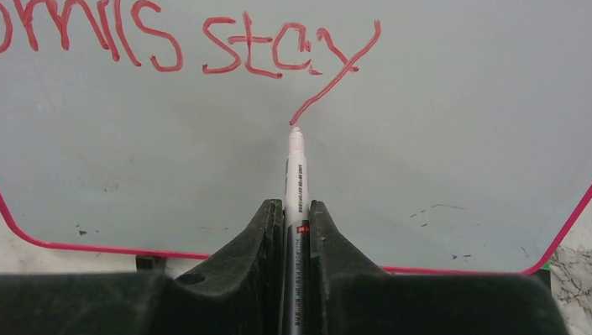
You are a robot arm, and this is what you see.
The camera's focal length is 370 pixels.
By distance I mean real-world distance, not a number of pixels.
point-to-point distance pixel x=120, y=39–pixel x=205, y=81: 1.9 in.
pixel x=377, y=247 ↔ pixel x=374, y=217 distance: 1.2 in.
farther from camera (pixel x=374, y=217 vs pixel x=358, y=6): Pixel x=374, y=217.
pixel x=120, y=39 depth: 7.8 in.
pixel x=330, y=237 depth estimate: 4.1 in.
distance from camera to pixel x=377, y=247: 11.1 in.
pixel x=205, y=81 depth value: 8.3 in.
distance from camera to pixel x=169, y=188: 10.1 in.
